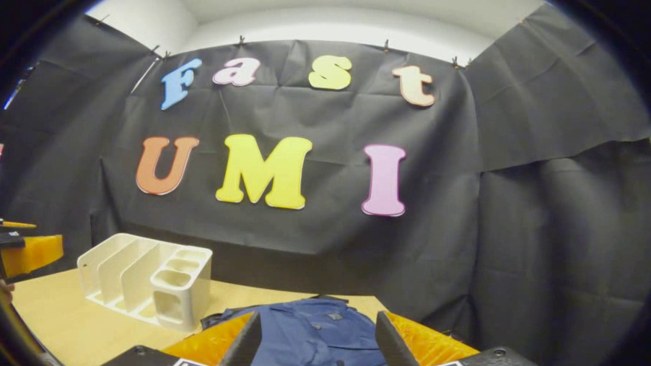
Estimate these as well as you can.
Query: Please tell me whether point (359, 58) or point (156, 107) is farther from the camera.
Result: Point (359, 58).
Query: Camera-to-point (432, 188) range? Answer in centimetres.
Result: 87.1 centimetres.
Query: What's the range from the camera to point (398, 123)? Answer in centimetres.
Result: 94.6 centimetres.
